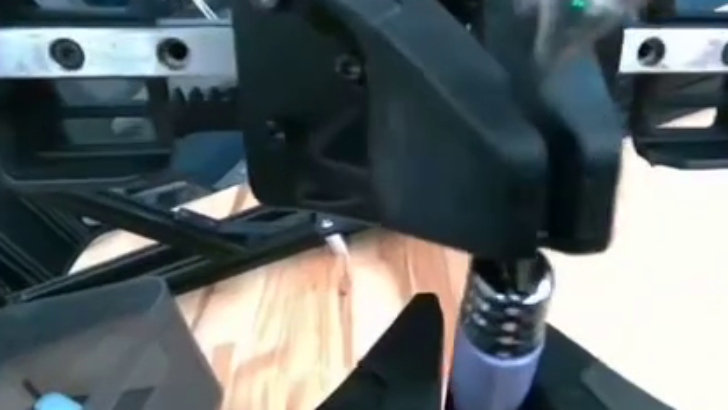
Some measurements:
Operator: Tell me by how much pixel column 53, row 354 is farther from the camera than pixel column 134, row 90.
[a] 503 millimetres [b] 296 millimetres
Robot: [b]
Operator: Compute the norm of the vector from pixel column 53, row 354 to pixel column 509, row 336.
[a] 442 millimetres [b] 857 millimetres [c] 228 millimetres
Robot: [a]
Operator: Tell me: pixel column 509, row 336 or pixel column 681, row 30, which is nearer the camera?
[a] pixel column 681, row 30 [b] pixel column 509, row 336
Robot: [b]
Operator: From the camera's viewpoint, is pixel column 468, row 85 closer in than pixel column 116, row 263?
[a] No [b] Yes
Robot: [b]
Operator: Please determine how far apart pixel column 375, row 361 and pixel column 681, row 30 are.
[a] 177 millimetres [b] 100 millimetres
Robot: [b]
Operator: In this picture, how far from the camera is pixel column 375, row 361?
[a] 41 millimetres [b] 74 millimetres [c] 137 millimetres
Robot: [b]
